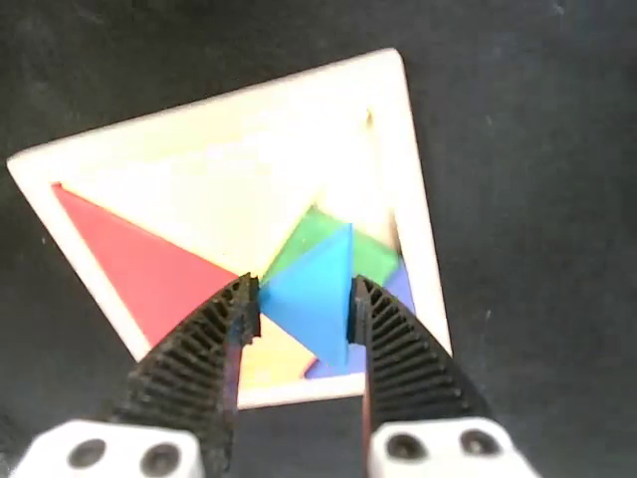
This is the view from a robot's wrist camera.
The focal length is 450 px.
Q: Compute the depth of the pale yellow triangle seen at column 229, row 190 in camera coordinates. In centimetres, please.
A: 14.0 centimetres
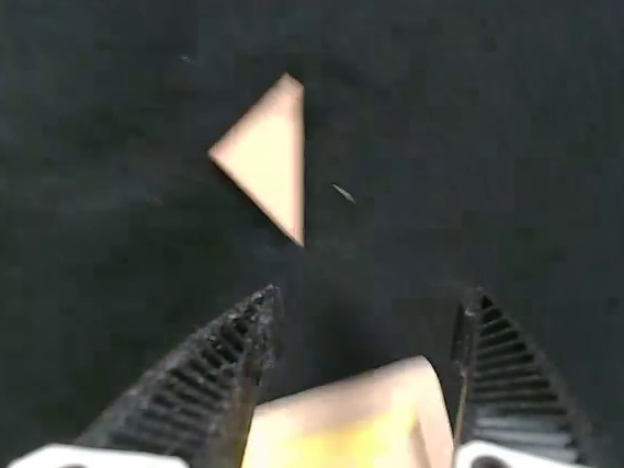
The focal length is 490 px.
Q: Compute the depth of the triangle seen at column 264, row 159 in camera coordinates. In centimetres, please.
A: 15.2 centimetres
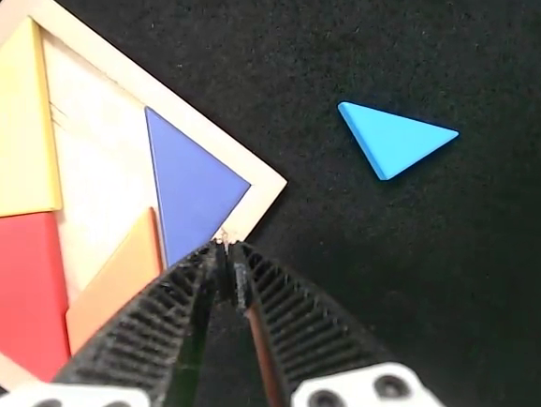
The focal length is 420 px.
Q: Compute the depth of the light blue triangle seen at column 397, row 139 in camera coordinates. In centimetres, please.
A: 15.8 centimetres
